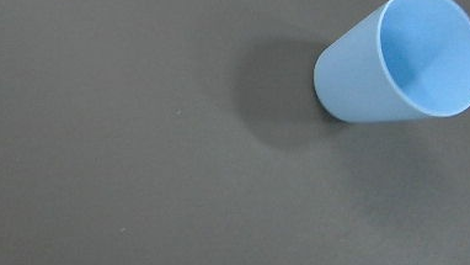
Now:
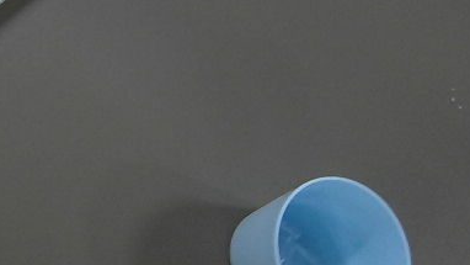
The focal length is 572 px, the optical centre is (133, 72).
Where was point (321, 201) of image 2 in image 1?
[400, 21]
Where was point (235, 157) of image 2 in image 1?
[310, 2]
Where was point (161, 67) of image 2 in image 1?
out of view
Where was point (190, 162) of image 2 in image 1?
[273, 5]
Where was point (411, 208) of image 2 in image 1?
hidden
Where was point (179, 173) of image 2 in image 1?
[264, 15]
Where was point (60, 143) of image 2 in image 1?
out of view
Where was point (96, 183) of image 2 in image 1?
[197, 22]
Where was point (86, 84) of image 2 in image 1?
out of view
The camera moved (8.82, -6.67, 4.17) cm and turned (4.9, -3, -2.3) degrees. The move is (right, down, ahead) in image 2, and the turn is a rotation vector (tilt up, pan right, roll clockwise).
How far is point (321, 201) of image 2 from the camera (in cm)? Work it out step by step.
Match in image 1: (400, 21)
Lens distortion: small
With the camera's turn undone = (400, 21) rotated by (-4.9, 3, 2.3) degrees = (437, 81)
Parallax in y = 81 − 201 = -120 px
Pixels from centre = 81 − 72 = 9 px
Depth = (focal length × move down − pixels from centre × move ahead) / parallax = (572 × (-6.67) − 9 × 4.17) / (-120) = (-3815.24 − 37.53) / (-120) = -3852.77 / (-120) = 32.1 cm
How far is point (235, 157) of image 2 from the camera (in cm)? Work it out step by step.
Match in image 1: (310, 2)
Lens distortion: small
With the camera's turn undone = (310, 2) rotated by (-4.9, 3, 2.3) degrees = (344, 58)
Parallax in x = 344 − 235 = 109 px
Pixels from centre = 344 − 133 = 211 px
Depth = (focal length × move right − pixels from centre × move ahead) / parallax = (572 × 8.82 − 211 × 4.17) / 109 = (5045.04 − 879.87) / 109 = 4165.17 / 109 = 38.2 cm
